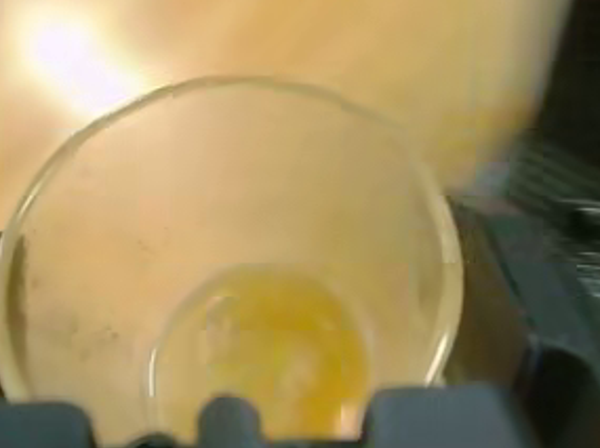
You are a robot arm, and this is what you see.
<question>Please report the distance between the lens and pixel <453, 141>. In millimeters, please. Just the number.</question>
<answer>284</answer>
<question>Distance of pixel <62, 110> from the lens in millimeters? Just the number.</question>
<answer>311</answer>
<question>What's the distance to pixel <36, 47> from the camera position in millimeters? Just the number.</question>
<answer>338</answer>
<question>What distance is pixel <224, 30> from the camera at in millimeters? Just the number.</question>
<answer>333</answer>
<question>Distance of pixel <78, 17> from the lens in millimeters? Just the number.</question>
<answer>348</answer>
